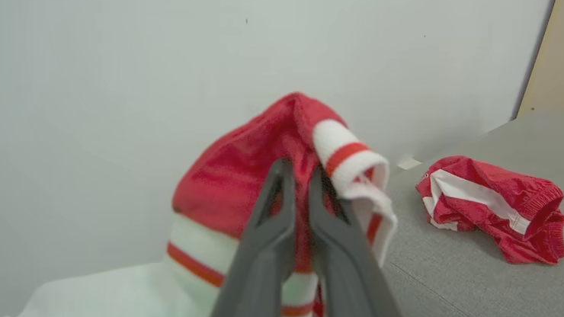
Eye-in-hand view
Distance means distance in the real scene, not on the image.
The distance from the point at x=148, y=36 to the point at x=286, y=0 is twenty-five centimetres.
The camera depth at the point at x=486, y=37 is one hundred fifteen centimetres.
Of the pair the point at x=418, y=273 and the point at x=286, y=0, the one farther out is the point at x=286, y=0.
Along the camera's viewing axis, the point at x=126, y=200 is sixty-one centimetres out.
